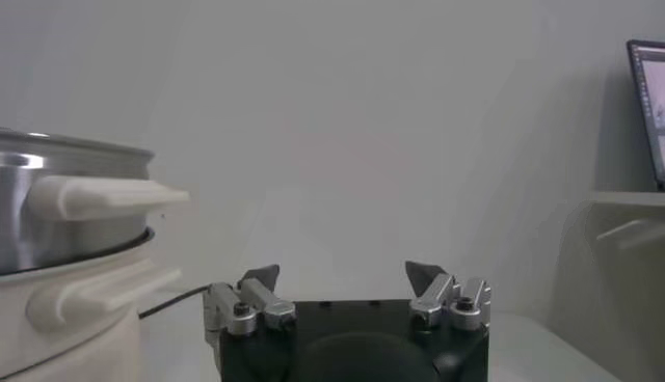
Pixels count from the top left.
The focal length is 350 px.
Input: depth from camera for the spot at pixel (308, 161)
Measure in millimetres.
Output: 590 millimetres
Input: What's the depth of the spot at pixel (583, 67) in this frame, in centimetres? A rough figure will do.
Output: 61 centimetres
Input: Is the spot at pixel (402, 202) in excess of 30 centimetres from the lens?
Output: yes
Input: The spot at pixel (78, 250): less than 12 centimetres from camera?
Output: no
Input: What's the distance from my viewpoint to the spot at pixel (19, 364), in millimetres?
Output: 182 millimetres
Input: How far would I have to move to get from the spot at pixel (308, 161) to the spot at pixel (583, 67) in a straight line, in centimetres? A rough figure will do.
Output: 52 centimetres
